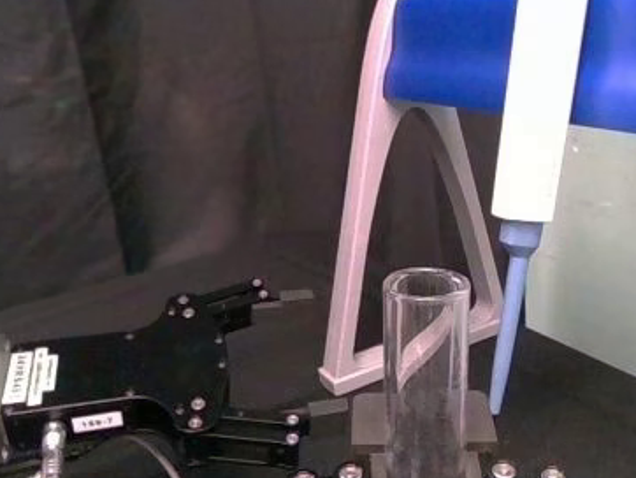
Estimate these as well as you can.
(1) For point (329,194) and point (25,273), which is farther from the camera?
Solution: point (329,194)
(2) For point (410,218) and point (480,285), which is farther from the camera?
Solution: point (410,218)
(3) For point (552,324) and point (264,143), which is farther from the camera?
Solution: point (552,324)
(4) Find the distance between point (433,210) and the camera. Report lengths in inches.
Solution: 36 in
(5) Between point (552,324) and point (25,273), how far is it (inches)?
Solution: 26 in
